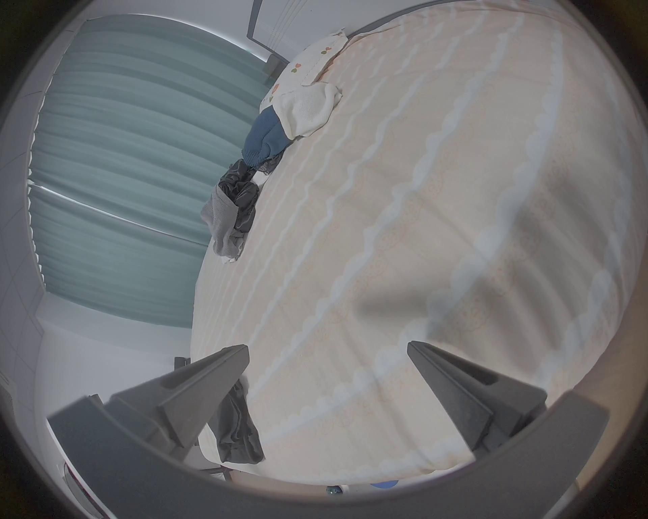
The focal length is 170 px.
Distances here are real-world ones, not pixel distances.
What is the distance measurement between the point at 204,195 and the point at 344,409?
68.98 inches

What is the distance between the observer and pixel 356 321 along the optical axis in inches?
5.48

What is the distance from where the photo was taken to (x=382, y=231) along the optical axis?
0.466ft

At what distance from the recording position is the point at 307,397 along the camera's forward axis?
154 millimetres

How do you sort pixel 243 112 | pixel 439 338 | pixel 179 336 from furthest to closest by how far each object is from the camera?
pixel 179 336 > pixel 243 112 > pixel 439 338

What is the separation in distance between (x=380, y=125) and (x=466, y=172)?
128mm

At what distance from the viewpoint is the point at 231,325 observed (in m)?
0.372

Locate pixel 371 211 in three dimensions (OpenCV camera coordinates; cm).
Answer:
(4.4, -4.5, 15.6)

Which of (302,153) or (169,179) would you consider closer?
(302,153)

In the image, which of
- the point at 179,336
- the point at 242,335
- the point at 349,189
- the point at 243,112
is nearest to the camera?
the point at 349,189

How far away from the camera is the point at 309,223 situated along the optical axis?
0.750ft

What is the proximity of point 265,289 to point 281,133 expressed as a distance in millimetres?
337

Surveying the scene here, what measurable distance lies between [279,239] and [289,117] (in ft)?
0.805

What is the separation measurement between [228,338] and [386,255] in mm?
417

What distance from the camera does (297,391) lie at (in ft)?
0.545

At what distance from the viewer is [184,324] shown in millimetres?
2107

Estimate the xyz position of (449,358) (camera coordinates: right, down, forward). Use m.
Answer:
(0.056, 0.043, 0.061)

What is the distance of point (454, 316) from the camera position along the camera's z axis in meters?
0.087

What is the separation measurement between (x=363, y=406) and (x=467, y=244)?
140mm

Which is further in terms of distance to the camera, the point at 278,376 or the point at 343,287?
the point at 278,376

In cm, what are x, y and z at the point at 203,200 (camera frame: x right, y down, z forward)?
(-107.3, -53.2, 133.2)

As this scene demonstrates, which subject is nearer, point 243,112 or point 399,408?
point 399,408

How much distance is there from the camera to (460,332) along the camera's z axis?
0.269ft
